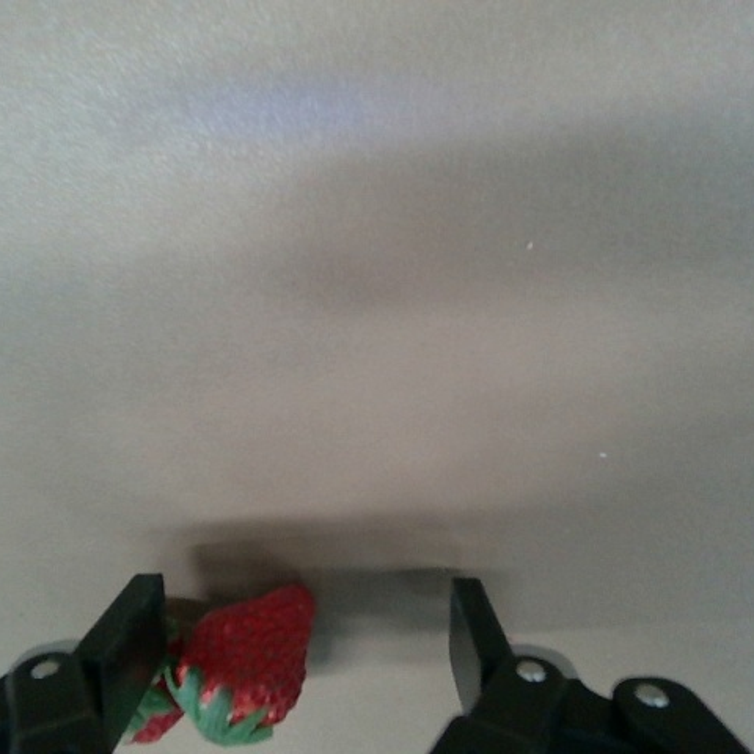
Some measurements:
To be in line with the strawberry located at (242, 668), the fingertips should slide 15 millimeters to the left.
